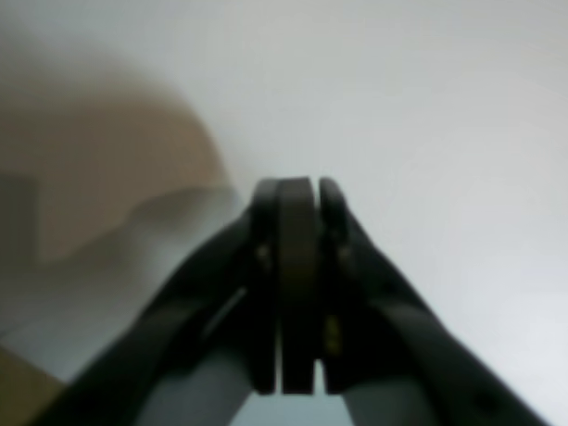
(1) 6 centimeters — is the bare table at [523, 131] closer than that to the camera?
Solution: no
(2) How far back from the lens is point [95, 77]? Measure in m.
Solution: 0.152
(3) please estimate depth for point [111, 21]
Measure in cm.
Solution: 15.2
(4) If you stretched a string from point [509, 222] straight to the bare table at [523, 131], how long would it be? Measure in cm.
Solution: 2.7
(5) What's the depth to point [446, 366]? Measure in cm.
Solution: 6.5
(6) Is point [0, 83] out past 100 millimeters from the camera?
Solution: yes
